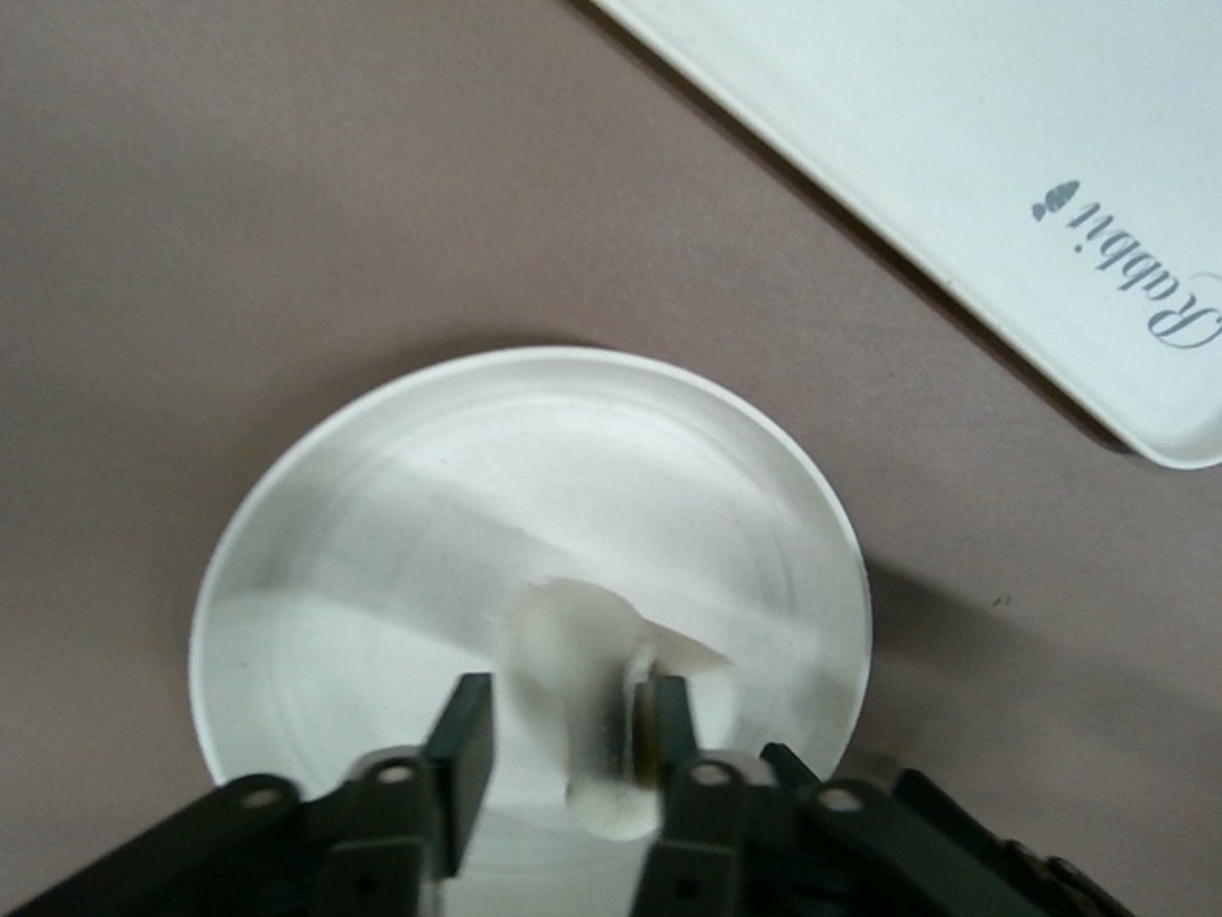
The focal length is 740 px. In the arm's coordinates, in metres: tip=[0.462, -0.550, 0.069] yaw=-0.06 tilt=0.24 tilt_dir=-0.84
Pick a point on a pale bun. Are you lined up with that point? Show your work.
Pale bun: pixel (573, 688)
Spot straight below the gripper: (570, 746)
Offset right in the picture ≈ 0.000 m
Offset up in the picture ≈ 0.019 m
Picture right, in the arm's axes = (cos(yaw), sin(yaw)) = (cos(-0.06), sin(-0.06)) = (0.998, -0.060)
Picture up, in the arm's axes = (-sin(yaw), cos(yaw)) = (0.060, 0.998)
Move = offset right × picture right + offset up × picture up = 0.000 × (0.998, -0.060) + 0.019 × (0.060, 0.998) = (0.001, 0.019) m
Goal = tip + move = (0.462, -0.550) + (0.001, 0.019) = (0.463, -0.531) m
Length of the move = √(0.001² + 0.019²) = 0.019 m
Lined up (within 0.02 m)? 0.019 < 0.02, so yes
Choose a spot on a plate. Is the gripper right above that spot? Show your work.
Plate: pixel (442, 495)
Spot straight below the gripper: (570, 746)
Offset right in the picture ≈ -0.029 m
Offset up in the picture ≈ 0.041 m
Picture right, in the arm's axes = (cos(yaw), sin(yaw)) = (cos(-0.06), sin(-0.06)) = (0.998, -0.060)
Picture up, in the arm's axes = (-sin(yaw), cos(yaw)) = (0.060, 0.998)
Move = offset right × picture right + offset up × picture up = -0.029 × (0.998, -0.060) + 0.041 × (0.060, 0.998) = (-0.026, 0.043) m
Goal = tip + move = (0.462, -0.550) + (-0.026, 0.043) = (0.436, -0.507) m
Length of the move = √((-0.026)² + 0.043²) = 0.050 m
Lined up (within 0.02 m)? 0.050 ≥ 0.02, so no
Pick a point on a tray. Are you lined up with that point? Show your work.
Tray: pixel (955, 136)
Spot straight below the gripper: (570, 746)
Offset right in the picture ≈ 0.120 m
Offset up in the picture ≈ 0.138 m
Picture right, in the arm's axes = (cos(yaw), sin(yaw)) = (cos(-0.06), sin(-0.06)) = (0.998, -0.060)
Picture up, in the arm's axes = (-sin(yaw), cos(yaw)) = (0.060, 0.998)
Move = offset right × picture right + offset up × picture up = 0.120 × (0.998, -0.060) + 0.138 × (0.060, 0.998) = (0.128, 0.131) m
Goal = tip + move = (0.462, -0.550) + (0.128, 0.131) = (0.590, -0.419) m
Length of the move = √(0.128² + 0.131²) = 0.183 m
Lined up (within 0.02 m)? 0.183 ≥ 0.02, so no
